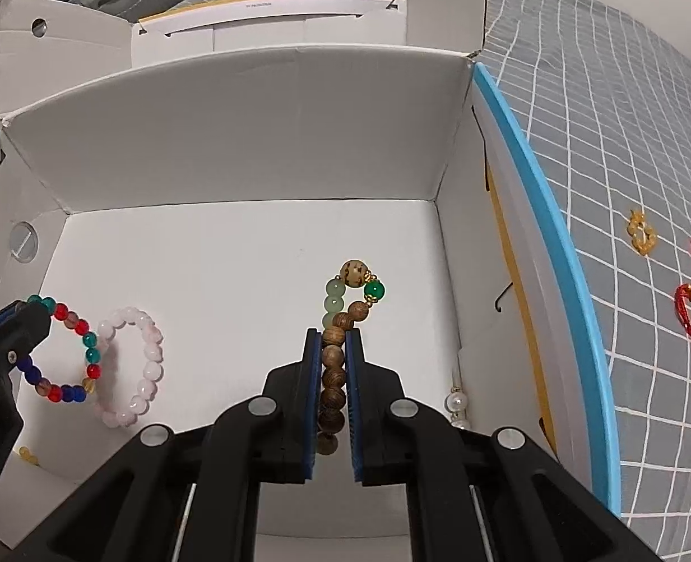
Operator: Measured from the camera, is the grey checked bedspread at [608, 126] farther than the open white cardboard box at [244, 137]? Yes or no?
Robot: Yes
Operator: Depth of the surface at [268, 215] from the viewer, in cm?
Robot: 23.7 cm, roughly.
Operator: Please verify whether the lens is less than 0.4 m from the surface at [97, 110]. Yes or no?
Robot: Yes
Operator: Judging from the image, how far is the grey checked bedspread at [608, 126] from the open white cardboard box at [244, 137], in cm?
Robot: It's about 45.8 cm.
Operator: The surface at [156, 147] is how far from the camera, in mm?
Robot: Maybe 189 mm.
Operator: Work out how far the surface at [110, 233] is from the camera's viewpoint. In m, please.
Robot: The camera is 0.230 m from the surface at [110, 233].
